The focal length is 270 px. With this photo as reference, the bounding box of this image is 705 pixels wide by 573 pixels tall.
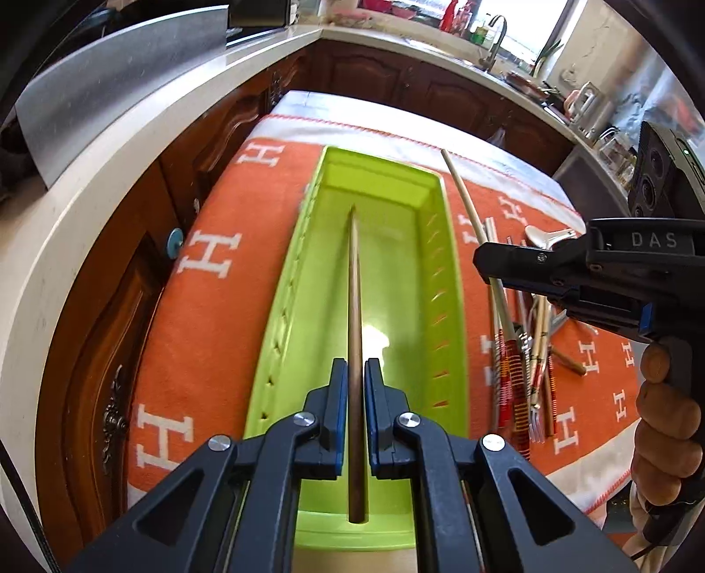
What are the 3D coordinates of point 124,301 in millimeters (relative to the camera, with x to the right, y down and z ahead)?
(-219, 2, 194)

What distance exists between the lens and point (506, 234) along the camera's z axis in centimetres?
29.8

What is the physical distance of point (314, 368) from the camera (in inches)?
6.89

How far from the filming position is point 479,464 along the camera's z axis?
2.44 inches

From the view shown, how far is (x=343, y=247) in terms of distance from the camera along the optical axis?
0.745ft

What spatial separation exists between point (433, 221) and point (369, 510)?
236mm

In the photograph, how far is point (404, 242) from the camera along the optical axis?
0.245 metres

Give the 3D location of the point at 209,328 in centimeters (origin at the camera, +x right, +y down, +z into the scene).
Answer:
(-9.9, 2.0, 17.1)

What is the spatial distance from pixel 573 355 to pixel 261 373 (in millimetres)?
328

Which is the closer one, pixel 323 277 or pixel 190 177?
pixel 323 277

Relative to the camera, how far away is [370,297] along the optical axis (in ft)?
0.688

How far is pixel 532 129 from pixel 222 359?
123.6 cm

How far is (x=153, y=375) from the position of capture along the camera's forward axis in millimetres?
145

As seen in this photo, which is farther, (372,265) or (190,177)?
(190,177)

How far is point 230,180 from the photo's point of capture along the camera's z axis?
0.241 metres

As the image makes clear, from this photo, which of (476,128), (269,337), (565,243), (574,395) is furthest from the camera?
(476,128)

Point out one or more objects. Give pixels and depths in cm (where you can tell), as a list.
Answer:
- lime-green plastic tray (454, 282): 17.9 cm
- white countertop (110, 185)
- brown wooden chopstick (354, 282)

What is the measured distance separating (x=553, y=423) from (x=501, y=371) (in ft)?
0.291
